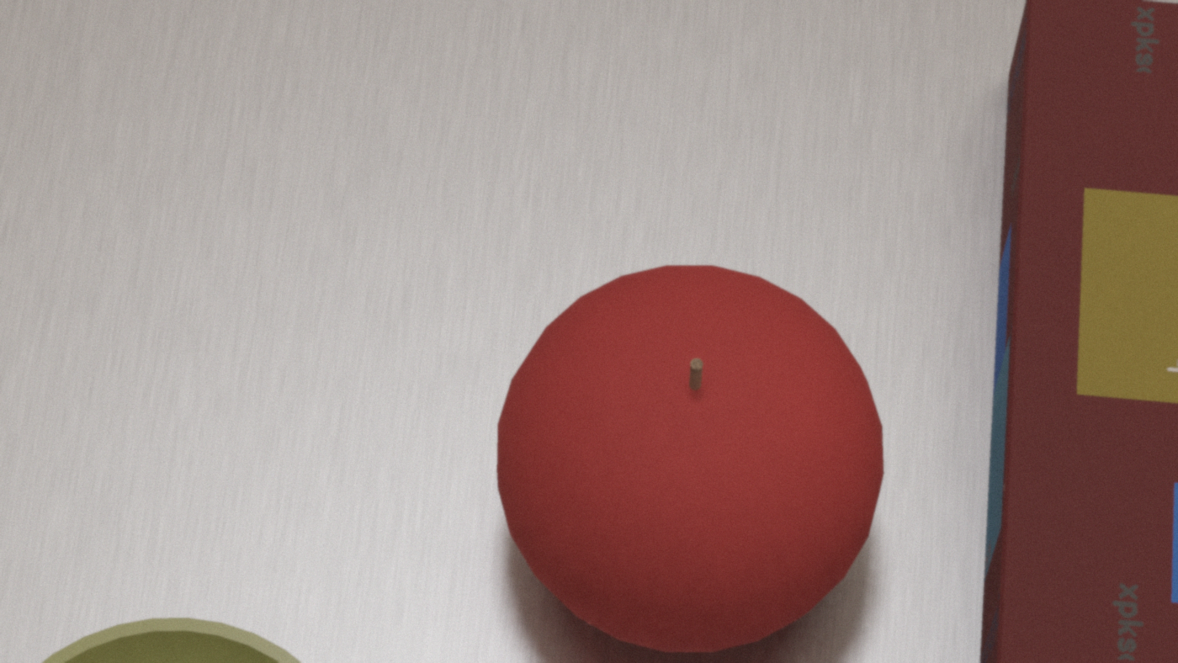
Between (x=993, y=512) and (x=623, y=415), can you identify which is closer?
(x=623, y=415)

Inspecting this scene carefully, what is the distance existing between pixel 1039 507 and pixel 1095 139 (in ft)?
0.30

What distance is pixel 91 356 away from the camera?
77.7 centimetres

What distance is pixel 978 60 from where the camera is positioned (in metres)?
0.81

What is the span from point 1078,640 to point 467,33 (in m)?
0.22

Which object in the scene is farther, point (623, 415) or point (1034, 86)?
point (1034, 86)

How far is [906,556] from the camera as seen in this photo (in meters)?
0.76

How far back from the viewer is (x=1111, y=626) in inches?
27.83

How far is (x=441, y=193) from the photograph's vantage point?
0.80 metres

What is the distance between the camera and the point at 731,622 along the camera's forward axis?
70.2 centimetres

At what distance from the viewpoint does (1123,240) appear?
74.5cm

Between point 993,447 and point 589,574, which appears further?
point 993,447

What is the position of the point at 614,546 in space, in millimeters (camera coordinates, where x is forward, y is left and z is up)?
(691, -5, -44)

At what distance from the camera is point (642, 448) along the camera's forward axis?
27.06 inches

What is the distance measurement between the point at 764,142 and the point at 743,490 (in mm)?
138

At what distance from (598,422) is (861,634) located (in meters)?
0.10

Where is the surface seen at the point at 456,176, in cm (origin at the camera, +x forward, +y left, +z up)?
(79.7, 3.1, 3.6)

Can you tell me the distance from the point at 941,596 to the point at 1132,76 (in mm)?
124

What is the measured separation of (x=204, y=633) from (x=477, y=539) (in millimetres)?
69

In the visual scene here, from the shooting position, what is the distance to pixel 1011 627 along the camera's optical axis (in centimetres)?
70.7

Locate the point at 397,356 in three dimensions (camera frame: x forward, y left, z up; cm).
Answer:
(77.7, 4.4, -0.6)
